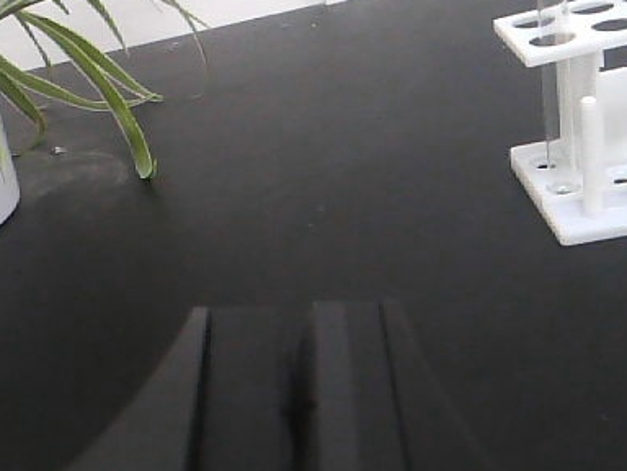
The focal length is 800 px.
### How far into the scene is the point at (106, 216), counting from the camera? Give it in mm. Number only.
545

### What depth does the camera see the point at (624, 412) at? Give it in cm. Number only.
32.1

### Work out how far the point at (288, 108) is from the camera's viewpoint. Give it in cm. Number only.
65.2

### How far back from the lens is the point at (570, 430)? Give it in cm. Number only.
31.9

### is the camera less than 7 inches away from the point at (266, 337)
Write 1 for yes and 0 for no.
1

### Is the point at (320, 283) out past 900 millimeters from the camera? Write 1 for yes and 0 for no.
0

